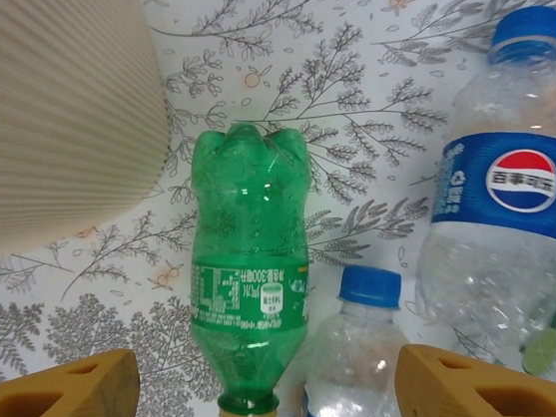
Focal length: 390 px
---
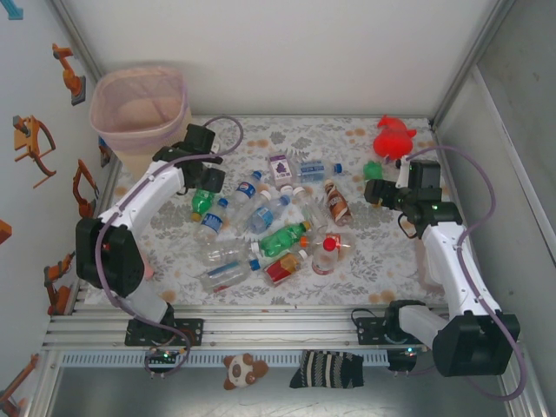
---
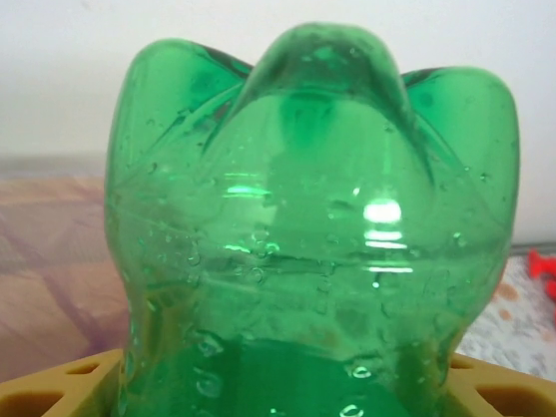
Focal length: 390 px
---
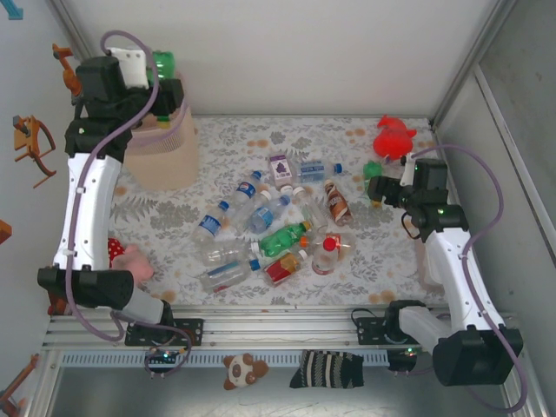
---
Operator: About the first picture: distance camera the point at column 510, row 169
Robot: Its depth is about 16.9 cm.
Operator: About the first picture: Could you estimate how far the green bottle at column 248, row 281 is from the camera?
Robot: Around 17.7 cm.
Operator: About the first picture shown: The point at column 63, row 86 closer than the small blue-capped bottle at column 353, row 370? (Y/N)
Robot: Y
